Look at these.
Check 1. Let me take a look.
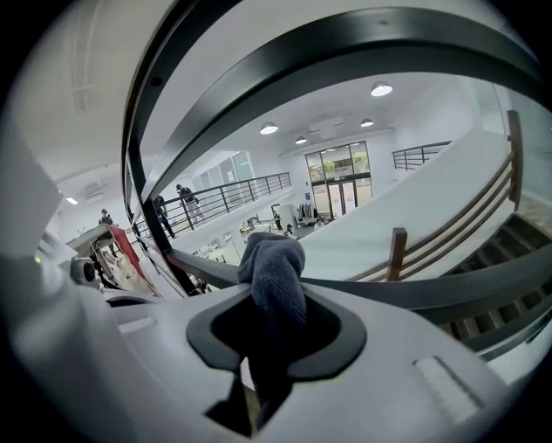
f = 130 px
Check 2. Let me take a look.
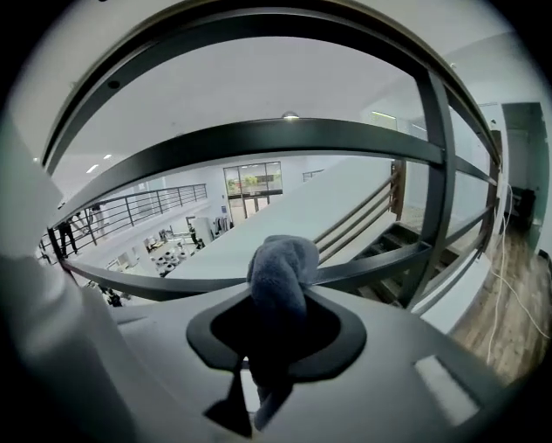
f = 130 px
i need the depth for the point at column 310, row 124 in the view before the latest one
Approx. 4.85 m.

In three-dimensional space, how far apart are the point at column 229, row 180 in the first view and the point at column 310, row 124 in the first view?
Approx. 4.58 m.

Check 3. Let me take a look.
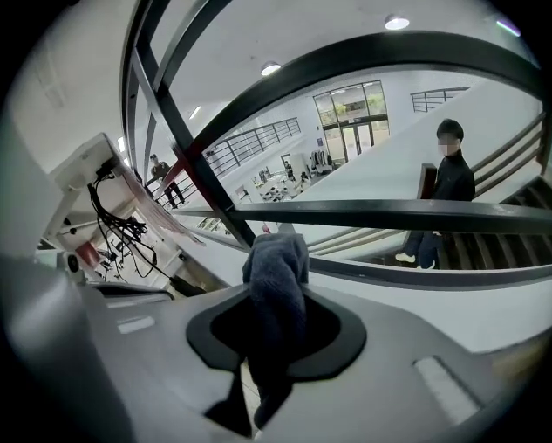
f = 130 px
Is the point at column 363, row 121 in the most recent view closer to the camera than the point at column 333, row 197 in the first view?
Yes.

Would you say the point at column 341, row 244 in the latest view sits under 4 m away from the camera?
Yes.

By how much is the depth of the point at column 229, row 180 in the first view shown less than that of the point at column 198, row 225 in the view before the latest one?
1.50 m.

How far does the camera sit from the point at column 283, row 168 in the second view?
Approx. 7.27 m.

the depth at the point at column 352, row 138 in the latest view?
Approx. 5.53 m.

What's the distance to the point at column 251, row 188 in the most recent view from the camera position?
Approx. 3.94 m.

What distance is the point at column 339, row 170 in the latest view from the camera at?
Approx. 1.43 m.

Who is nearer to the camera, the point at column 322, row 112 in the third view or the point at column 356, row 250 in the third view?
The point at column 356, row 250 in the third view.

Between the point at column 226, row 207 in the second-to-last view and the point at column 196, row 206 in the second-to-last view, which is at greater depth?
The point at column 226, row 207 in the second-to-last view.

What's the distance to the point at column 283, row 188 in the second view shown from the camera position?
Approx. 7.62 m.

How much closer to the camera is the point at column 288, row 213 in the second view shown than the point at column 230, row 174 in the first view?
4.20 m.

